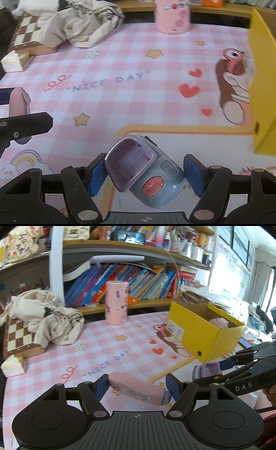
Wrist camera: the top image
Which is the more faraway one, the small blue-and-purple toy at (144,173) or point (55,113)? point (55,113)
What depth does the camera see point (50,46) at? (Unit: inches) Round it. 16
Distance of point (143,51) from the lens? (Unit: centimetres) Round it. 40
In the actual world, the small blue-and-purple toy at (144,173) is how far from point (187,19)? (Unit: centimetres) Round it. 41
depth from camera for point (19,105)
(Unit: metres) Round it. 0.17
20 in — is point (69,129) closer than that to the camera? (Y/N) Y
